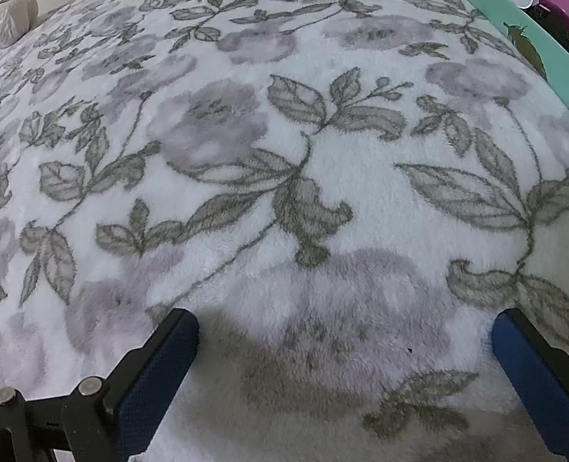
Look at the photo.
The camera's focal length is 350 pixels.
the spot at pixel x=262, y=166 or the spot at pixel x=91, y=105 farther away: spot at pixel x=91, y=105
the spot at pixel x=328, y=48 to the spot at pixel x=441, y=160 straight line (mm): 110
distance from camera to the spot at pixel x=350, y=29 (mm): 207
measured depth of the spot at pixel x=94, y=14 (mm): 342
which farther the spot at pixel x=400, y=237 vs the spot at pixel x=328, y=48: spot at pixel x=328, y=48
the spot at pixel x=441, y=160 distance from viewpoint (mm): 138
